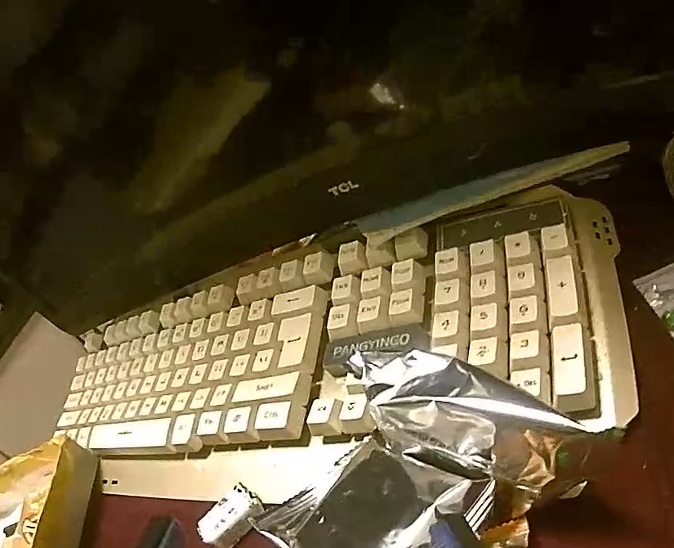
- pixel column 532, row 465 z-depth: 13.8 centimetres
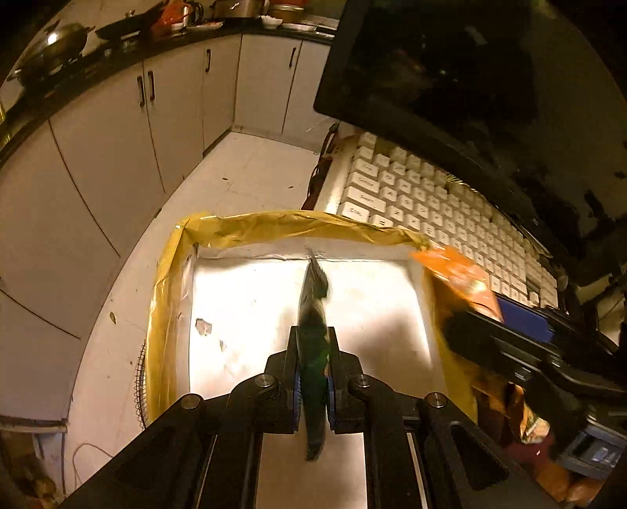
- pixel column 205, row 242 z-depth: 13.7 centimetres
